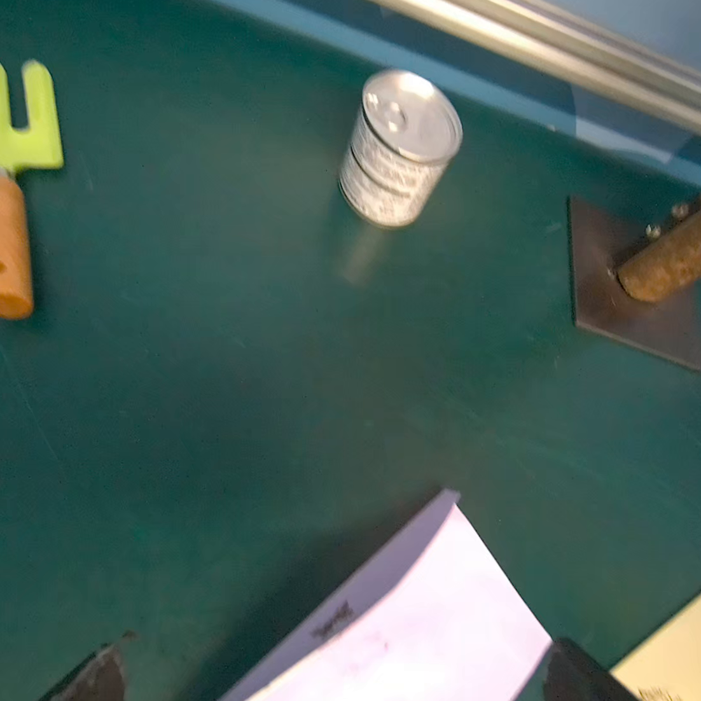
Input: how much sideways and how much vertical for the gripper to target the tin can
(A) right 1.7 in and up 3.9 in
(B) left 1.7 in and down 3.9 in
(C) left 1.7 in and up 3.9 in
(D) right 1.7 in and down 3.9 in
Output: A
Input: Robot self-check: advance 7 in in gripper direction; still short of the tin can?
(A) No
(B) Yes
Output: B
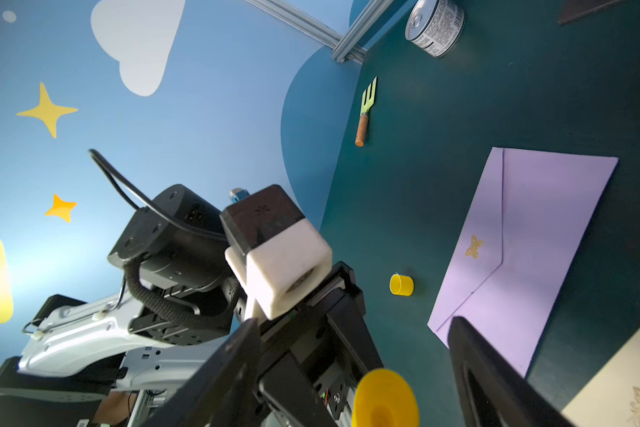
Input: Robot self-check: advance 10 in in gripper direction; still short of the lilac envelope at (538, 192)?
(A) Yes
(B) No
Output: B
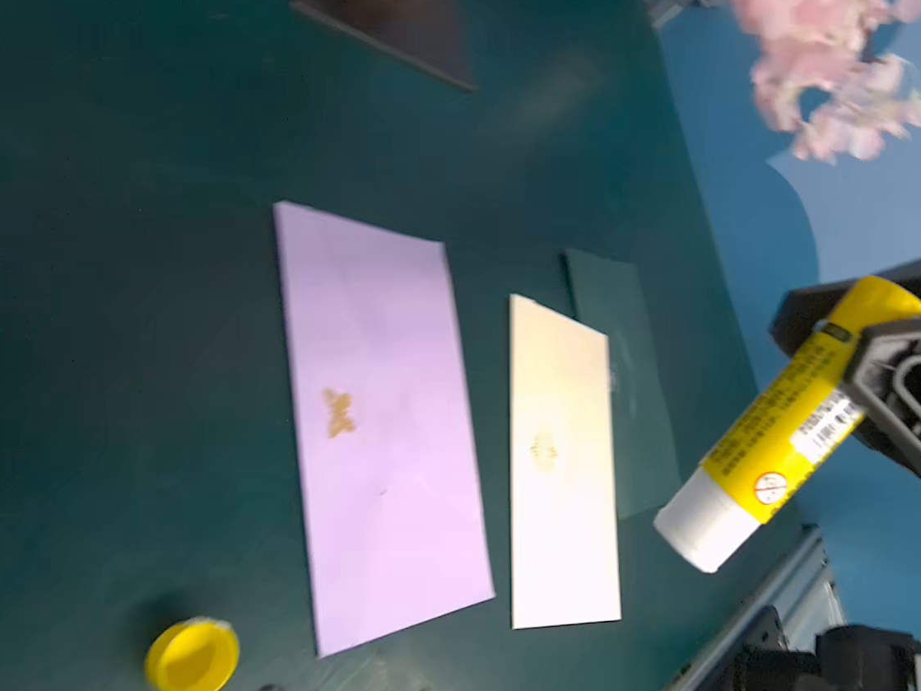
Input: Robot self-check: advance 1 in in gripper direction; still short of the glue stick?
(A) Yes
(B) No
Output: A
